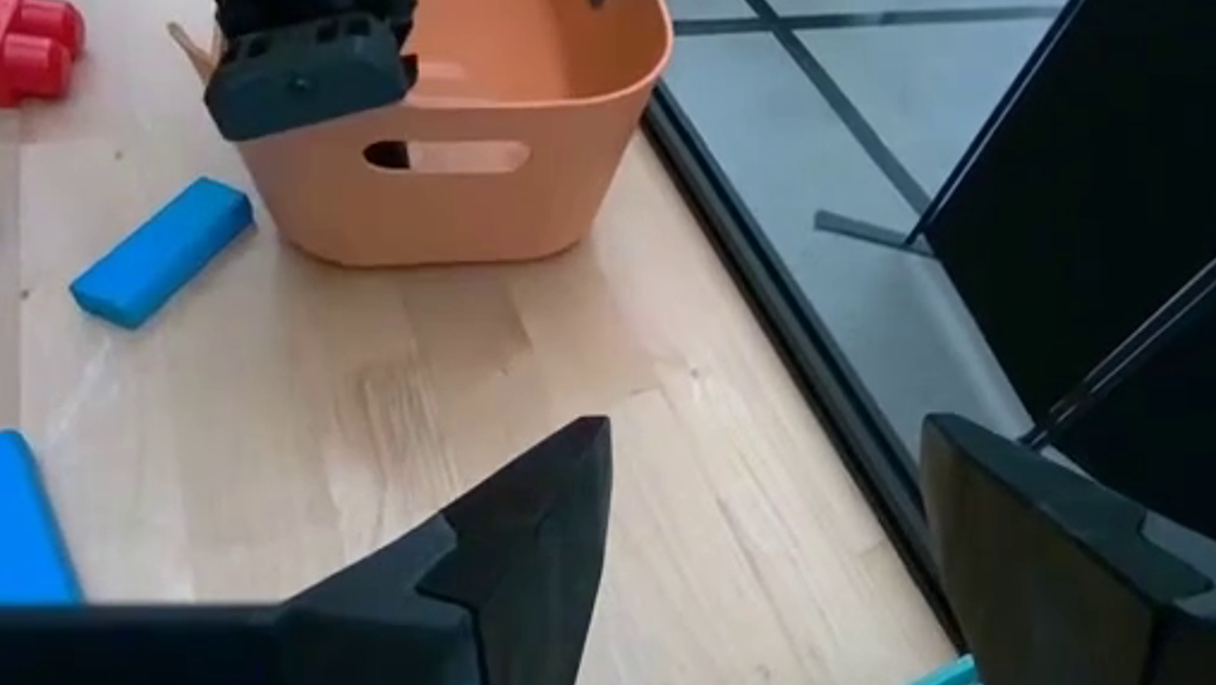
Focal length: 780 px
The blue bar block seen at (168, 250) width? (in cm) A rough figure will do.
3 cm

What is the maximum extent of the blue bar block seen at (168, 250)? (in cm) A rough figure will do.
8 cm

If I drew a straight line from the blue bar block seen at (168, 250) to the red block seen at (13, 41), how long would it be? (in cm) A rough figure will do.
14 cm

